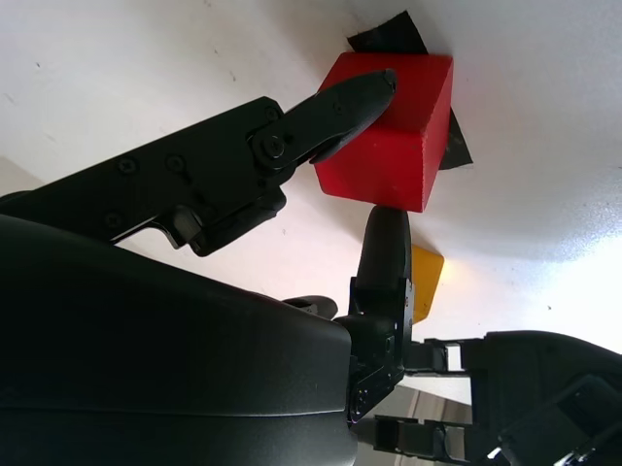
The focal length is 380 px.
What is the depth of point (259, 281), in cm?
54.7
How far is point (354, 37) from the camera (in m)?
0.164
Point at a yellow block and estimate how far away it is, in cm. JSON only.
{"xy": [429, 262], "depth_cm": 28.6}
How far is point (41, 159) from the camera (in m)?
0.459
